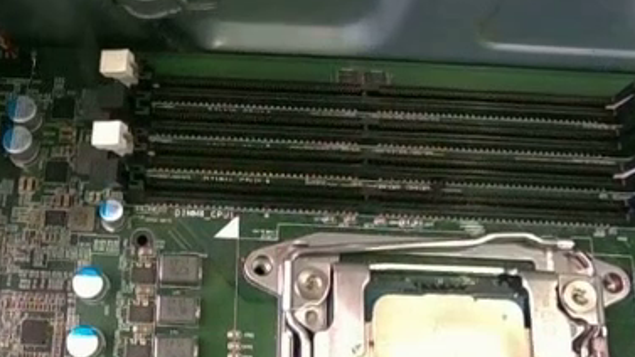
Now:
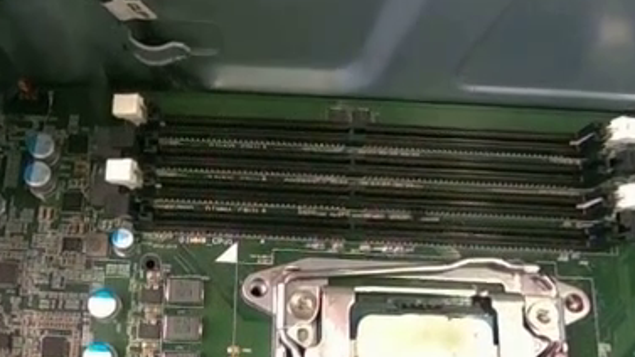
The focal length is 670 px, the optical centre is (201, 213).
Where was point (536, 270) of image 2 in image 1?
[570, 246]
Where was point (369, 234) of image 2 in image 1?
[385, 207]
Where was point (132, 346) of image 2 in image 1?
[121, 330]
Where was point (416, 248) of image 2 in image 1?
[437, 222]
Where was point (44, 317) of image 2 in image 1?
[24, 298]
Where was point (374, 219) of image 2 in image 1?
[390, 190]
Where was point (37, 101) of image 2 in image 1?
[18, 61]
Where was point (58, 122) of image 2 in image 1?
[41, 85]
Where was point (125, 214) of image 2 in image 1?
[114, 183]
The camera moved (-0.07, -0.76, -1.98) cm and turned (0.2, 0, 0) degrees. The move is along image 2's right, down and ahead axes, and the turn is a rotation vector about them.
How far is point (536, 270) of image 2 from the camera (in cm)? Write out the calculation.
Match in image 1: (570, 246)
Lens distortion: small
With the camera's turn undone = (570, 246) rotated by (-0.2, 0, 0) degrees = (570, 248)
Shift in x = 570 - 536 = 34 px
Pixels from centre = 570 - 201 = 369 px
Depth = (focal length × move right - pixels from centre × move ahead) / shift = (670 × (-0.07) - 369 × (-1.98)) / 34 = (-46.9 - (-730.62)) / 34 = 683.72 / 34 = 20.1 cm
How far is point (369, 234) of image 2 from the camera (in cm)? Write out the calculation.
Match in image 1: (385, 207)
Lens distortion: small
With the camera's turn undone = (385, 207) rotated by (-0.2, 0, 0) degrees = (385, 209)
Shift in y = 209 - 234 = -25 px
Pixels from centre = 209 - 213 = -4 px
Depth = (focal length × move down - pixels from centre × move ahead) / shift = (670 × (-0.76) - (-4) × (-1.98)) / (-25) = (-509.2 - 7.92) / (-25) = -517.12 / (-25) = 20.7 cm
